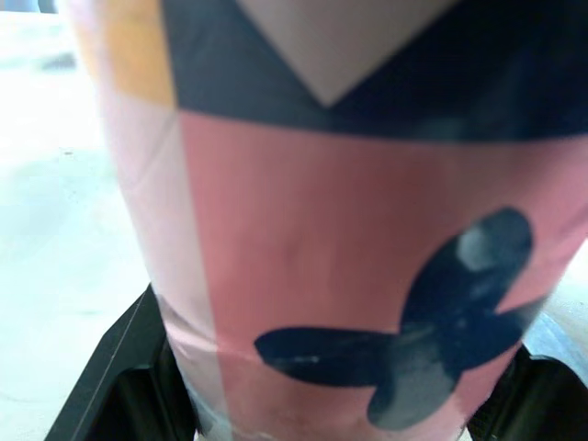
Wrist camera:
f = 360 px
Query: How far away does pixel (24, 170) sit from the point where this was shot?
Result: approx. 0.192 metres
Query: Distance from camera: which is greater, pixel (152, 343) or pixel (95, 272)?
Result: pixel (95, 272)
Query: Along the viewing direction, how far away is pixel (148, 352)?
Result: approx. 0.061 metres
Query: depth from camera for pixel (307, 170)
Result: approx. 0.043 metres
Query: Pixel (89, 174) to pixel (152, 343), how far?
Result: approx. 0.163 metres
